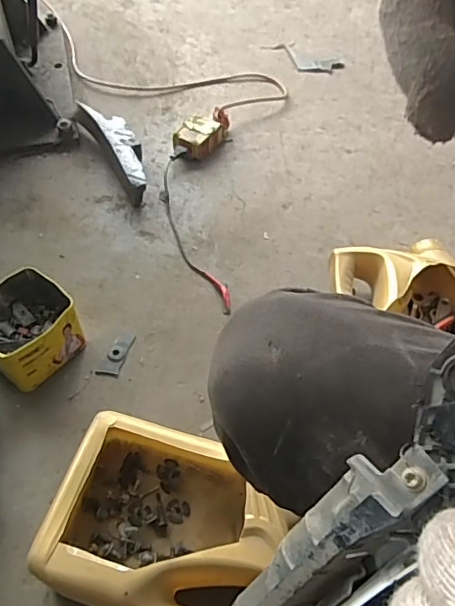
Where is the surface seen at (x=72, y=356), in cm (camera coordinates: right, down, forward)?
(-23.1, 8.1, 76.1)

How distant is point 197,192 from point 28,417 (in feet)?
1.715

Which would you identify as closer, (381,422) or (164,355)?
(381,422)

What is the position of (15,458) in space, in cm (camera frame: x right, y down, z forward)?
(-28.4, 20.8, 66.1)

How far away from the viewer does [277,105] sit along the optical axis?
1.175 meters

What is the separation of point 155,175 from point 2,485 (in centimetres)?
63.1

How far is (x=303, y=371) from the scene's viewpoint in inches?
10.56

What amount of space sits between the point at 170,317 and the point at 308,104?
620 mm

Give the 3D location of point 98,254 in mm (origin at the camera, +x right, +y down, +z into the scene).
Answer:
(-222, -80, 899)

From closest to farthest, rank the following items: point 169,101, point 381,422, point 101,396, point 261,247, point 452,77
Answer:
point 452,77 → point 381,422 → point 101,396 → point 261,247 → point 169,101

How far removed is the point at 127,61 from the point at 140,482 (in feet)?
3.381

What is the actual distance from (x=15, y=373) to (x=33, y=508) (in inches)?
7.35

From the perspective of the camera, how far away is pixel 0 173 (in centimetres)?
102.0

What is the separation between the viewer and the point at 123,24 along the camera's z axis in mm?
1393

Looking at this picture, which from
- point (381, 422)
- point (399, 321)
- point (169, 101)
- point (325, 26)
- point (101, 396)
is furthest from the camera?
point (325, 26)

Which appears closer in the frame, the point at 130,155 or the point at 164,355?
the point at 164,355

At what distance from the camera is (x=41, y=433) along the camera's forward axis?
686 mm

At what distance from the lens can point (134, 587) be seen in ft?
1.591

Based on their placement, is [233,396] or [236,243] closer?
[233,396]

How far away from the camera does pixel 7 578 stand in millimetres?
572

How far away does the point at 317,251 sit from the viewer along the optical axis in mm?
928

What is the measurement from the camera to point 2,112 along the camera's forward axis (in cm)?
106.4

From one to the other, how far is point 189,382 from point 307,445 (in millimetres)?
498
